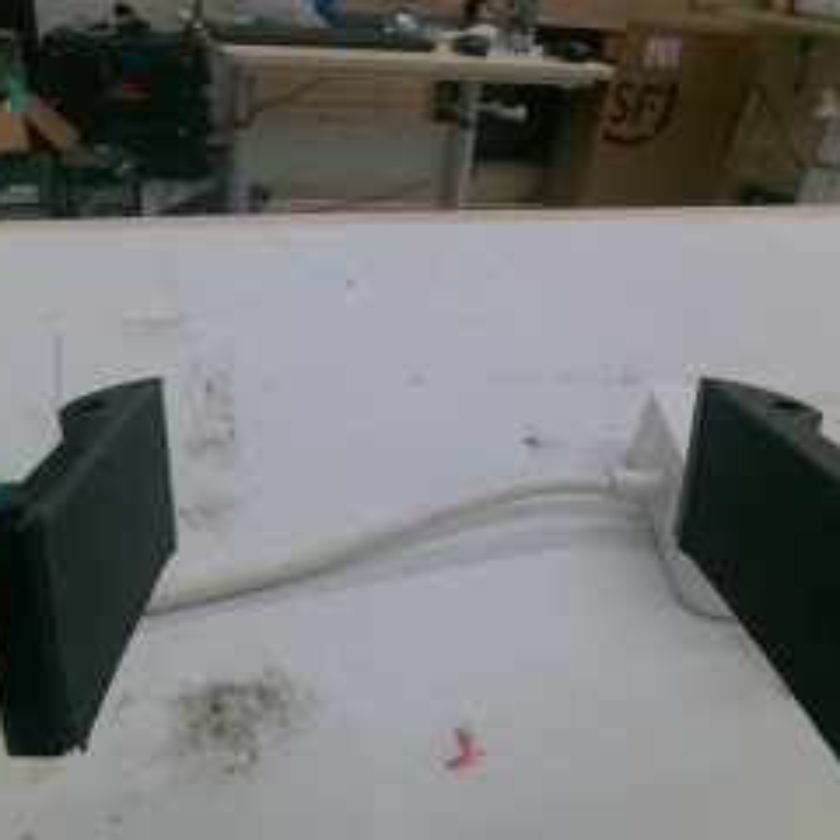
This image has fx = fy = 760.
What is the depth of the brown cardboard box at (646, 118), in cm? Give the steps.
Physical size ≈ 61.2 cm
Edges: (569, 101), (733, 138)
Apparent size = √((733 − 569)² + (138 − 101)²) = 168 px
Distance from the camera = focal length × physical size ÷ apparent size = 760 × 61.2 ÷ 168 = 276.9 cm
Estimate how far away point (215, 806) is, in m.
0.162
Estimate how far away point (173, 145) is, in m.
2.660
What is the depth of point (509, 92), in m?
2.566
